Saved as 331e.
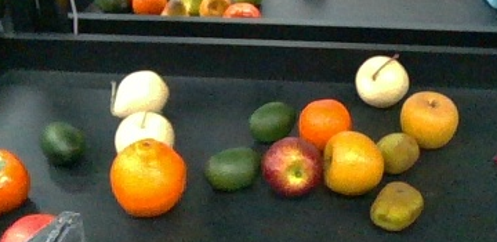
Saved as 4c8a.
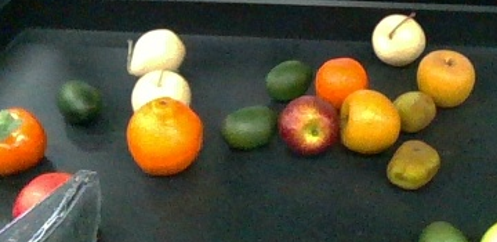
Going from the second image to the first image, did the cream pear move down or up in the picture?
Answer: down
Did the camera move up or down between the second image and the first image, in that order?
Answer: up
